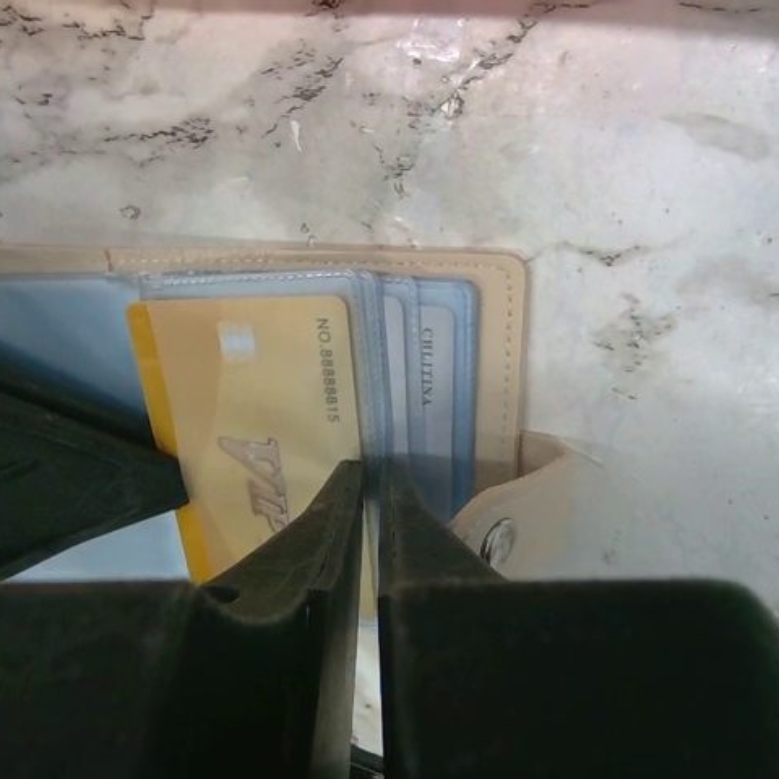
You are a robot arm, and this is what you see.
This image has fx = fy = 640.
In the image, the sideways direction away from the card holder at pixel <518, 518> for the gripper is left.
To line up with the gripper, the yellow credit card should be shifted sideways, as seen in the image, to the right.
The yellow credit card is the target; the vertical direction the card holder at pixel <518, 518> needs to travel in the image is up.
